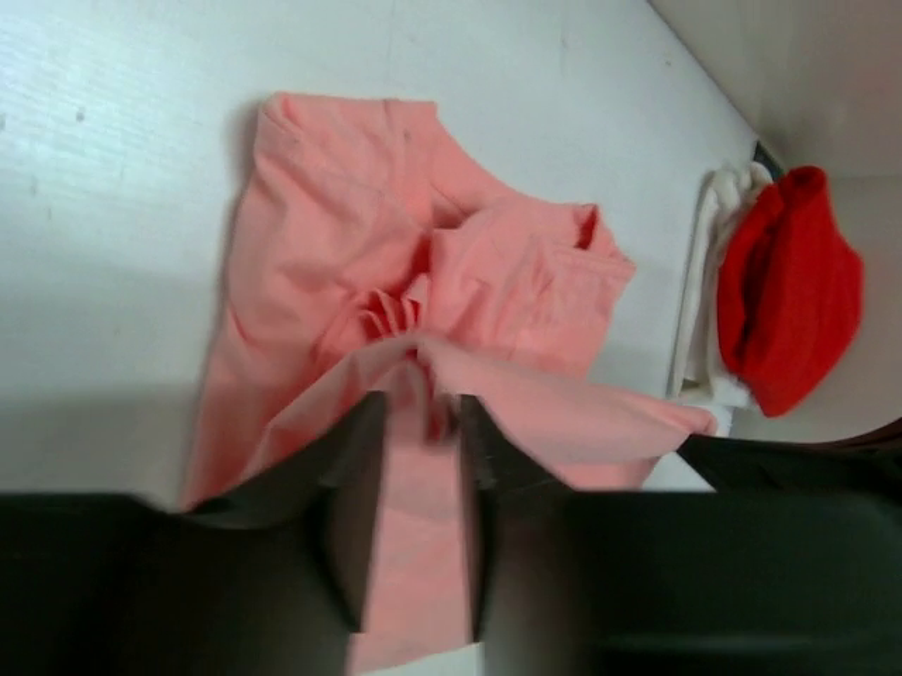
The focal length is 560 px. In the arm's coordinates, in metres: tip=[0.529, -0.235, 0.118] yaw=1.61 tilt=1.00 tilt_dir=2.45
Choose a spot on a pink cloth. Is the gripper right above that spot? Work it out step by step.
Pink cloth: at (392, 271)
Where the gripper would land: (252, 350)
Offset right in the picture ≈ 0.063 m
Offset up in the picture ≈ 0.028 m
Picture right, in the arm's axes = (cos(yaw), sin(yaw)) = (cos(1.61), sin(1.61)) = (-0.039, 0.999)
Picture up, in the arm's axes = (-sin(yaw), cos(yaw)) = (-0.999, -0.039)
Move = offset right * picture right + offset up * picture up = 0.063 * (-0.039, 0.999) + 0.028 * (-0.999, -0.039) = (-0.030, 0.062) m
New position = tip + move = (0.529, -0.235) + (-0.030, 0.062) = (0.499, -0.173) m
Length of the move = sqrt((-0.030)^2 + 0.062^2) = 0.069 m
Lined up (within 0.02 m)? 0.069 >= 0.02, so no
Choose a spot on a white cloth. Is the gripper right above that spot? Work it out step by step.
White cloth: at (702, 380)
Where the gripper would land: (252, 350)
Offset right in the picture ≈ 0.420 m
Offset up in the picture ≈ -0.093 m
Picture right, in the arm's axes = (cos(yaw), sin(yaw)) = (cos(1.61), sin(1.61)) = (-0.039, 0.999)
Picture up, in the arm's axes = (-sin(yaw), cos(yaw)) = (-0.999, -0.039)
Move = offset right * picture right + offset up * picture up = 0.420 * (-0.039, 0.999) + (-0.093) * (-0.999, -0.039) = (0.077, 0.423) m
New position = tip + move = (0.529, -0.235) + (0.077, 0.423) = (0.606, 0.188) m
Length of the move = sqrt(0.077^2 + 0.423^2) = 0.430 m
Lined up (within 0.02 m)? 0.430 >= 0.02, so no
